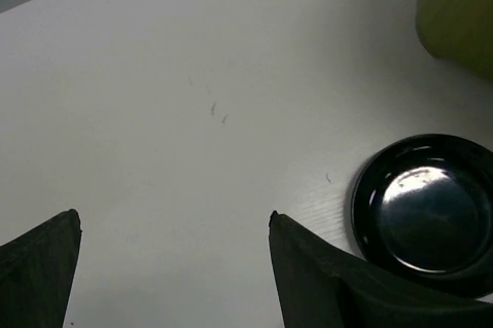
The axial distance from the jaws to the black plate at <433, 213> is 12.4 cm.
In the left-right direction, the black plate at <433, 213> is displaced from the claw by 23.0 cm right.
